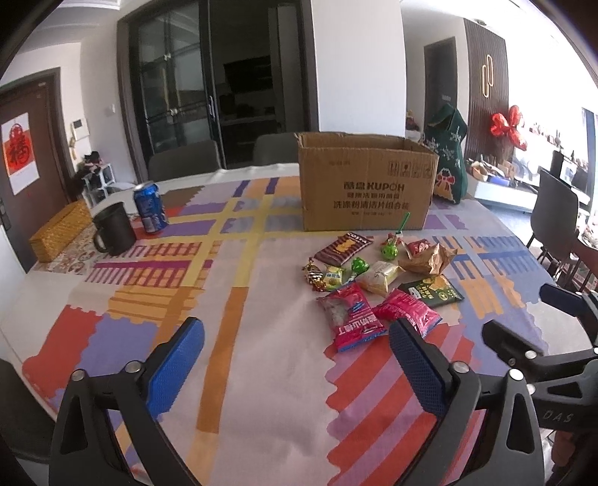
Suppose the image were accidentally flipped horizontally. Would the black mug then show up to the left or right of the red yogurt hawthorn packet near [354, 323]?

right

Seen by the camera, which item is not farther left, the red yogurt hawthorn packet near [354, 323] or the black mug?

the red yogurt hawthorn packet

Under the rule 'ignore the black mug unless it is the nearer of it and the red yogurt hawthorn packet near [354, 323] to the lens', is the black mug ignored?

yes

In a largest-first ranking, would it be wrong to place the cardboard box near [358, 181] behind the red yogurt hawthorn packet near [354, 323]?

yes

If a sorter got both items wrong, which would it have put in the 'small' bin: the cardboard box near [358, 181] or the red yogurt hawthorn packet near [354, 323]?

the cardboard box

